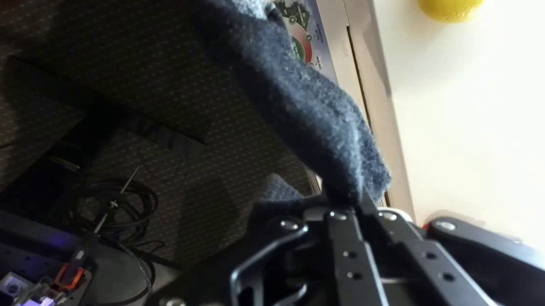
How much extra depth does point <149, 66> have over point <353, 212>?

Measured from the camera, point <149, 66> sits behind point <353, 212> by 0.978 metres.

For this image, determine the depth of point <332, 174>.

Along the camera's viewing axis, point <332, 174> is 0.143 metres out.

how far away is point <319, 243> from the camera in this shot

The range from the camera to point <319, 243> is 0.120 metres.

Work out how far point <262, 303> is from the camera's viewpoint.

Along the camera's viewing axis, point <262, 303> is 0.109 metres out.

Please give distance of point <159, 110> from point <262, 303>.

The estimated distance from point <262, 303> to point <159, 110> is 1.139 metres.

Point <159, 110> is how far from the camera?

Point <159, 110> is at a depth of 1.171 metres.

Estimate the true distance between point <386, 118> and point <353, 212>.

The segment joining point <386, 118> and point <353, 212> has a length of 0.345 metres.

